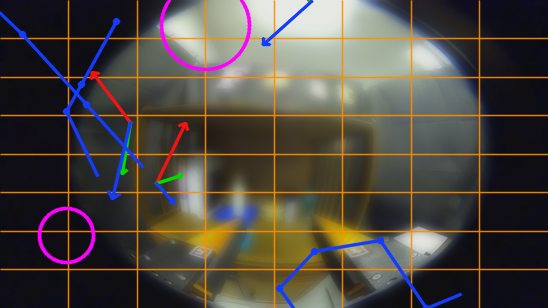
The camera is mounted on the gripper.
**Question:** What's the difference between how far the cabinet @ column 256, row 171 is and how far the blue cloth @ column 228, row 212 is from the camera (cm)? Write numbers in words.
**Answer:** Eleven centimetres

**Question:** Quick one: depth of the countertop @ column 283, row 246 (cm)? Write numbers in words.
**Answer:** Thirty-two centimetres

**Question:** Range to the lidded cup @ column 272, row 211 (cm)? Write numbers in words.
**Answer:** Forty-six centimetres

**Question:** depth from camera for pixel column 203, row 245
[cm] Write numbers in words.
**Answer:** Eight centimetres

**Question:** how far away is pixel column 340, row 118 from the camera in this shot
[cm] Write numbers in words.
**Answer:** Twenty-three centimetres

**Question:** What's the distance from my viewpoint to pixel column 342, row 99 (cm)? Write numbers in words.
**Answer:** One hundred centimetres

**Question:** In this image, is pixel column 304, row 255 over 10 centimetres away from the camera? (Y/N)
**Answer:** Y

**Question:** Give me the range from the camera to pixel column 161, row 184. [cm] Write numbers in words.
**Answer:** Thirty-one centimetres

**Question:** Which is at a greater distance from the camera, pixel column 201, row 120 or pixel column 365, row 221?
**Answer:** Pixel column 365, row 221

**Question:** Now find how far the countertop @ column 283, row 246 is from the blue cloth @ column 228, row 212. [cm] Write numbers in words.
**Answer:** Twenty-five centimetres

